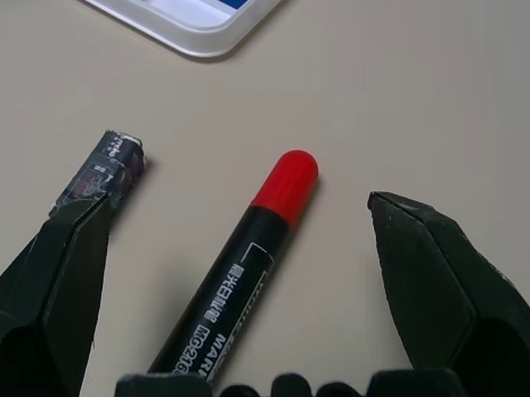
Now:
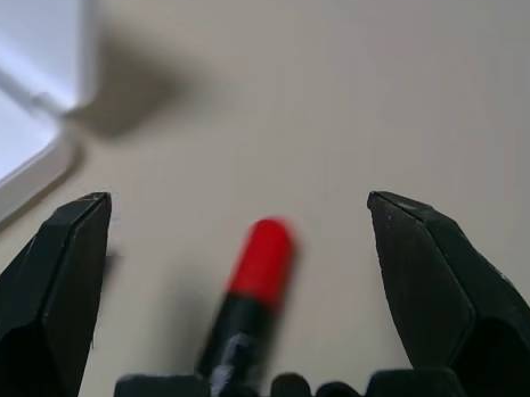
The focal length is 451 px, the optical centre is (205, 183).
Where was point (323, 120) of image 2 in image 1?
[363, 73]
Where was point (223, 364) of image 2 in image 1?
[240, 264]
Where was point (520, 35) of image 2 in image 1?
out of view
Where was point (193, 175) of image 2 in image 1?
[233, 104]
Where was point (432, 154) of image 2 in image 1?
[460, 121]
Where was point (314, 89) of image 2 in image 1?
[359, 42]
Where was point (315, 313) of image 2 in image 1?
[325, 241]
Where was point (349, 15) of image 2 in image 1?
out of view
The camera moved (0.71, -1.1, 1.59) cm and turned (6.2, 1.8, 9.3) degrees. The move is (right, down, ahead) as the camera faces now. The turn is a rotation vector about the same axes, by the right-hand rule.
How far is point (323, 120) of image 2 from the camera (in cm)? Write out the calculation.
Match in image 1: (363, 73)
Lens distortion: small
With the camera's turn undone = (363, 73) rotated by (-6.2, -1.8, -9.3) degrees = (329, 102)
Disparity in y = 102 − 120 = -18 px
Pixels from centre = 102 − 183 = -81 px
Depth = (focal length × move down − pixels from centre × move ahead) ÷ disparity = (451 × (-1.1) − (-81) × 1.59) ÷ (-18) = (-496.1 − (-128.79)) ÷ (-18) = -367.31 ÷ (-18) = 20.4 cm
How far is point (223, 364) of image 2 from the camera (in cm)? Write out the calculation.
Match in image 1: (240, 264)
Lens distortion: small
With the camera's turn undone = (240, 264) rotated by (-6.2, -1.8, -9.3) degrees = (243, 309)
Disparity in y = 309 − 364 = -55 px
Pixels from centre = 309 − 183 = 126 px
Depth = (focal length × move down − pixels from centre × move ahead) ÷ disparity = (451 × (-1.1) − 126 × 1.59) ÷ (-55) = (-496.1 − 200.34) ÷ (-55) = -696.44 ÷ (-55) = 12.7 cm
